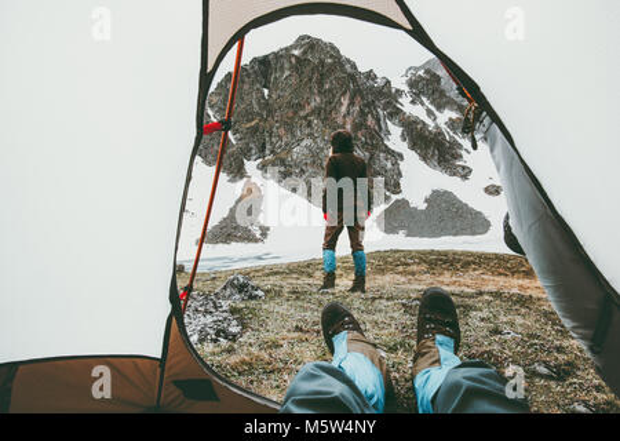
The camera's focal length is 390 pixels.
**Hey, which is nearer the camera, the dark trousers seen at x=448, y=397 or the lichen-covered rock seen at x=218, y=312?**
the dark trousers

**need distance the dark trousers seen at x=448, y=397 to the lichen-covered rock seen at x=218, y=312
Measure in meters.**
2.01 m

